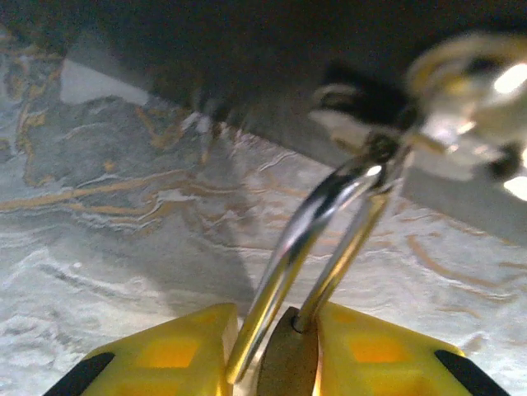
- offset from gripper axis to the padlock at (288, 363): 0.4 cm to the right, then 0.2 cm down
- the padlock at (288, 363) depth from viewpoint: 8.3 cm
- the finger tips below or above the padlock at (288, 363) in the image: above
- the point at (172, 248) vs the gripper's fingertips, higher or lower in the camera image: higher
